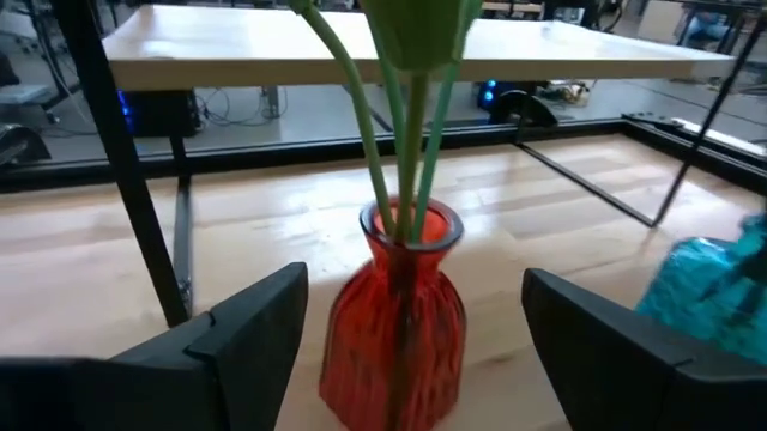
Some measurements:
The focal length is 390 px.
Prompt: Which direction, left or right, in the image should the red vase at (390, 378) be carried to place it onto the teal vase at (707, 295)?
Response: Right

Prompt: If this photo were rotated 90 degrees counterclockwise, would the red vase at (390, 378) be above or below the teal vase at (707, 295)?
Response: Below

